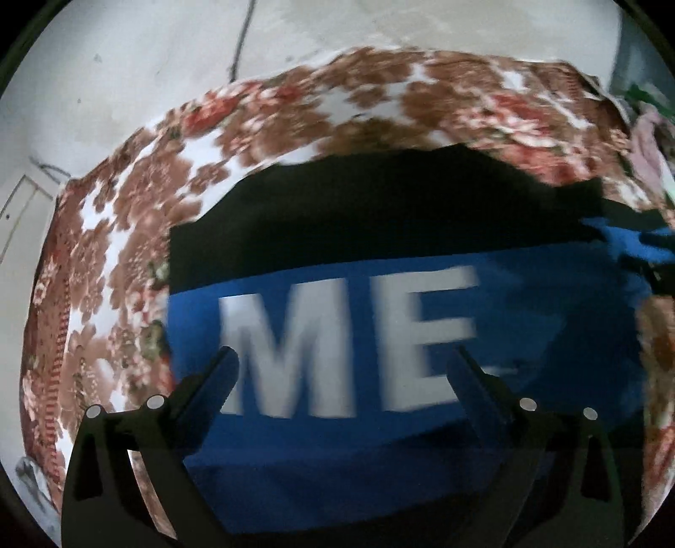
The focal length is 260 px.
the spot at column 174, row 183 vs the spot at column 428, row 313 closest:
The spot at column 428, row 313
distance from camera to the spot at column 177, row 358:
19.9cm
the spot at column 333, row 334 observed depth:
18.5cm
